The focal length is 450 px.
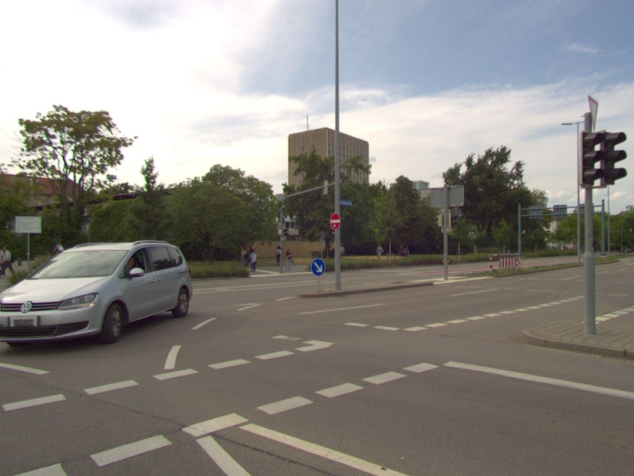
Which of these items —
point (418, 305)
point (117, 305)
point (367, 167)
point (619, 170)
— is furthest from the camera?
point (367, 167)

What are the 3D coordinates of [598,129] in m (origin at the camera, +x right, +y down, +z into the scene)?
(4.46, -1.66, 7.05)

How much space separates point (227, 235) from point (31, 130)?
89.5 feet

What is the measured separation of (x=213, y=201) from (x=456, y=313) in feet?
84.8

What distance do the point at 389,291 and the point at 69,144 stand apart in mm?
43819

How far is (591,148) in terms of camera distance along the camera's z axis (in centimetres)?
688

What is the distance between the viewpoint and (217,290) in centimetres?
1986

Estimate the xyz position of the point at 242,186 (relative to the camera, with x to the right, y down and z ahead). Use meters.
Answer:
(-5.75, -3.86, 35.30)

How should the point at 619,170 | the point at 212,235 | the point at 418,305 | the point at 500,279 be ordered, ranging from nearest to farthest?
the point at 619,170 < the point at 418,305 < the point at 500,279 < the point at 212,235

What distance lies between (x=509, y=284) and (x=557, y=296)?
17.2 ft

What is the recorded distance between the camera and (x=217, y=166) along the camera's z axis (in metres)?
38.1

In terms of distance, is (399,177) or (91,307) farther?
(399,177)

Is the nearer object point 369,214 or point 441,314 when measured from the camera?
point 441,314

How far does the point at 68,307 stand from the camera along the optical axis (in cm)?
721

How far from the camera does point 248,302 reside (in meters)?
13.9

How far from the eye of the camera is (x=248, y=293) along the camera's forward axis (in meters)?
17.5

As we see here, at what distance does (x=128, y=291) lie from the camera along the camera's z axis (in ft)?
26.5

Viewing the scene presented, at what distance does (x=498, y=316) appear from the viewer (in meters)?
9.67

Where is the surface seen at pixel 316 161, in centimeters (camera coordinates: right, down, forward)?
(-1, -766, 4649)

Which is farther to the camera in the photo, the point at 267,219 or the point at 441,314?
the point at 267,219

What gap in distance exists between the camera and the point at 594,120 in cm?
711

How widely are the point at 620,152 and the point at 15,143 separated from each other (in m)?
57.0

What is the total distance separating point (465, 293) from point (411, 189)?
5036 cm
